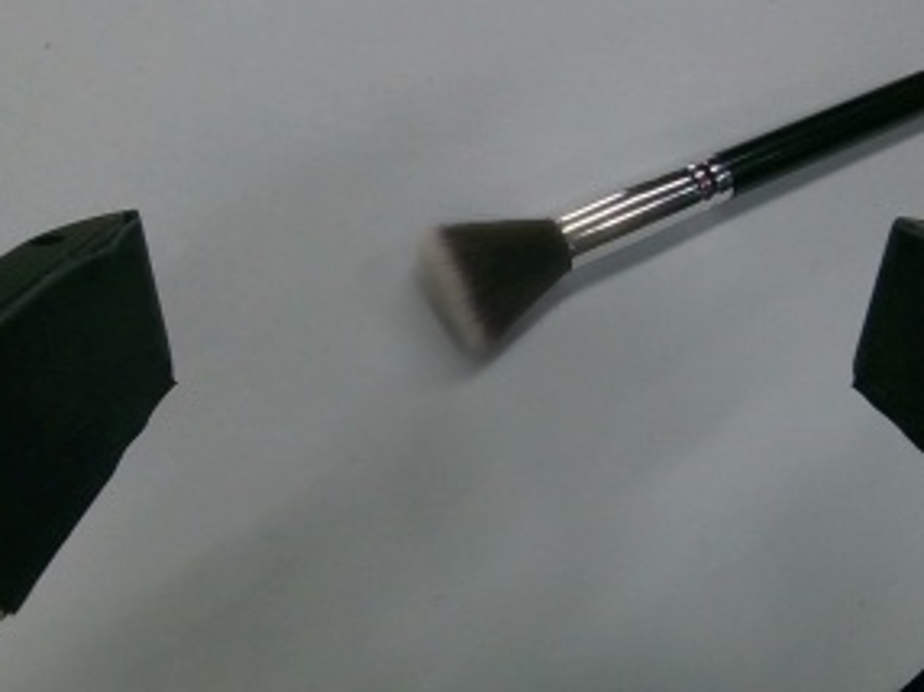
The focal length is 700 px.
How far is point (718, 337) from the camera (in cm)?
16.4
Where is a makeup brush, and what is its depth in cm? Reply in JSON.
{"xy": [499, 263], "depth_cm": 15.2}
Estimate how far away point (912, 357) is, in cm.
8.1
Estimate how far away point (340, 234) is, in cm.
17.1
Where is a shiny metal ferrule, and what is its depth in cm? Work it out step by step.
Position in the image: (625, 215)
Edge pixels: (636, 185), (657, 232)
Apparent size = √((657 - 636)² + (232 - 185)²) = 51 px
Actual size ≈ 1.3 cm
Distance = focal length × actual size / apparent size = 700 × 1.3 / 51 = 17.8 cm
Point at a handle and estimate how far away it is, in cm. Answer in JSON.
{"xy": [773, 153], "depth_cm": 17.3}
